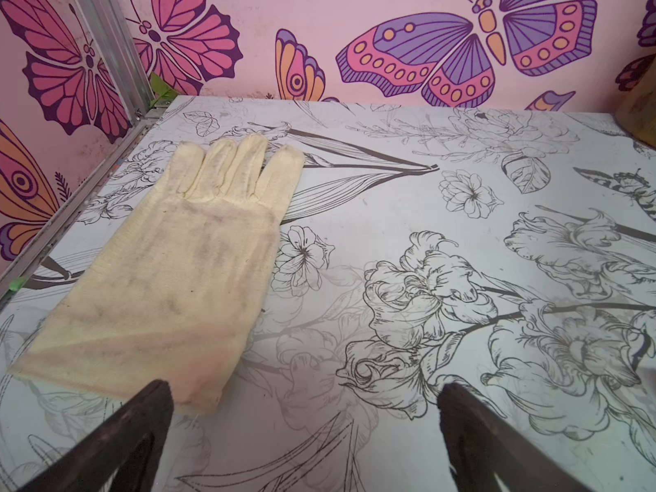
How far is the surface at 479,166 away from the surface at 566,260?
11.9 cm.
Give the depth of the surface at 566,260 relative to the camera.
23.4 cm.
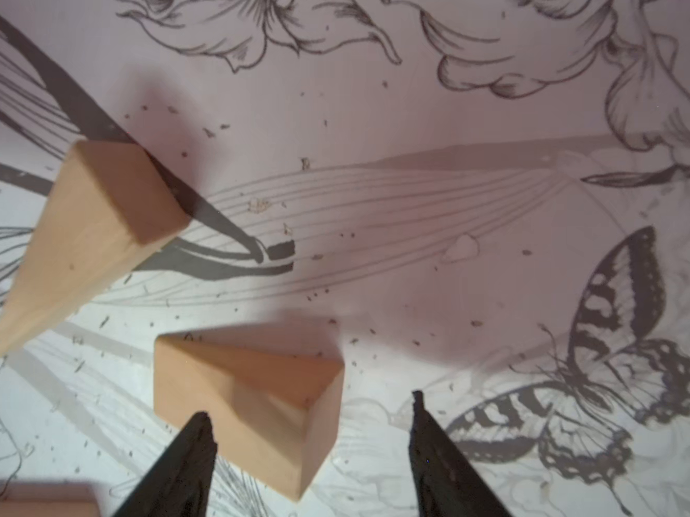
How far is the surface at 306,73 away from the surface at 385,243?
5.3 cm.
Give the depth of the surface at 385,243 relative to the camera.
11.0 cm.
